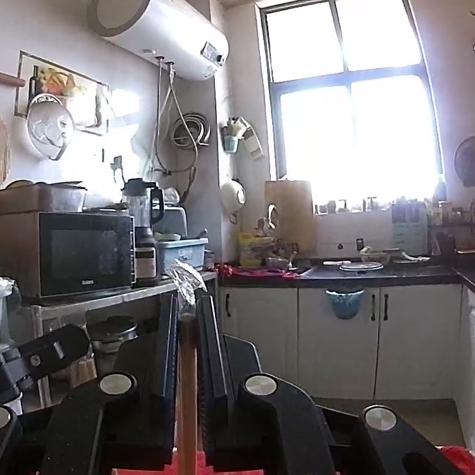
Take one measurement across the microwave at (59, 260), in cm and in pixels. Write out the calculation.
Real size ≈ 26.0 cm
Endpoints: (58, 212), (60, 298)
Apparent size = √((60 − 58)² + (298 − 212)²) = 86 px
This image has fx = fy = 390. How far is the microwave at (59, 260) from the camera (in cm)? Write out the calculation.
Distance = focal length × real size ÷ apparent size = 390 × 26.0 ÷ 86 = 117.9 cm
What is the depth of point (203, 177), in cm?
235.7
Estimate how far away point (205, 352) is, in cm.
9.5
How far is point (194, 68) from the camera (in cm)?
219.5
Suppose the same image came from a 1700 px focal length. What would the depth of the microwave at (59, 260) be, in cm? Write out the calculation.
Distance = focal length × real size ÷ apparent size = 1700 × 26.0 ÷ 86 = 514.0 cm
